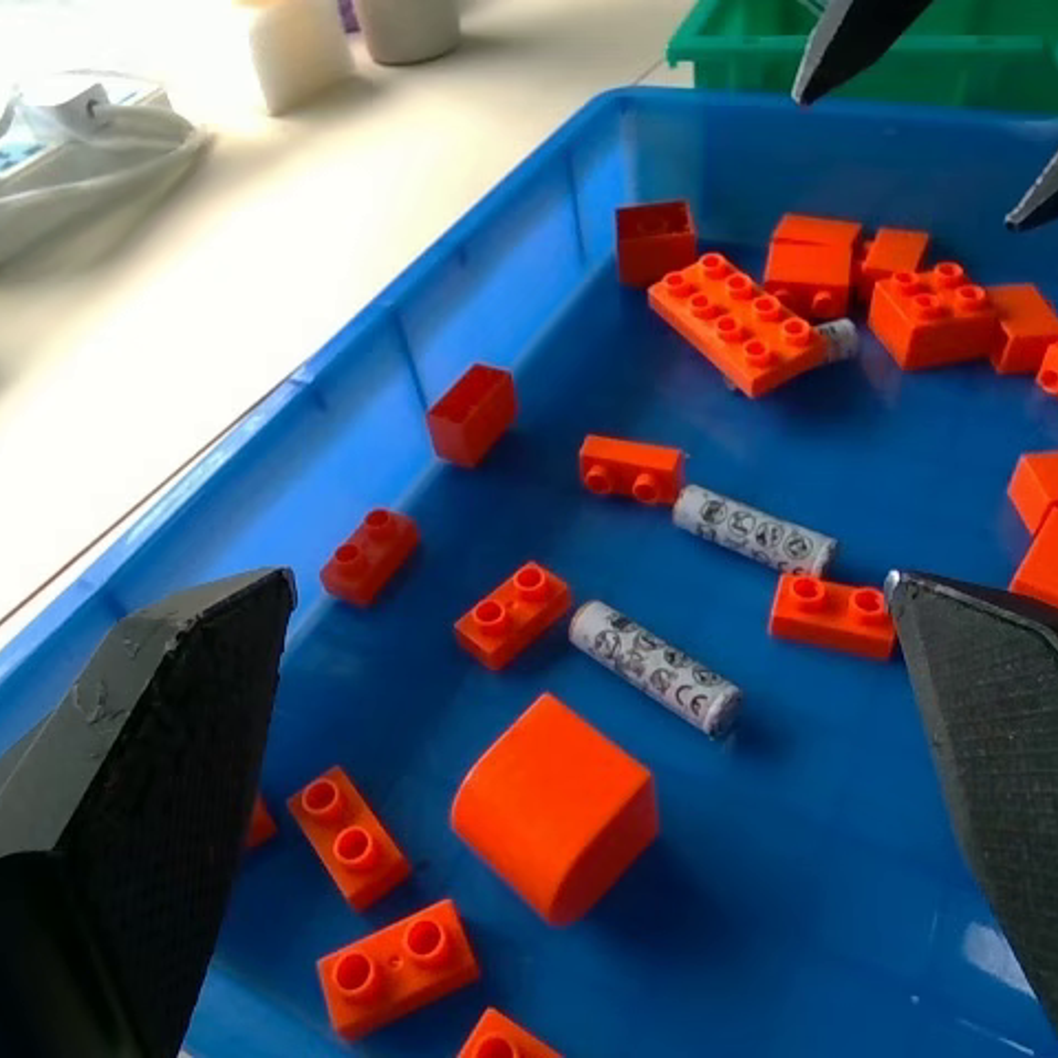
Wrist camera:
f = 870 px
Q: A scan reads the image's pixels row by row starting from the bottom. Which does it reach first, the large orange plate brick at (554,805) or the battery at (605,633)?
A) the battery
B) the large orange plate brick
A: B
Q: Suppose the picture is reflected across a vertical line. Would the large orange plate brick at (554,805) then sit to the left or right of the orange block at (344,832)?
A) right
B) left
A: B
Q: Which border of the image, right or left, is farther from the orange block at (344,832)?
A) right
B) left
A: A
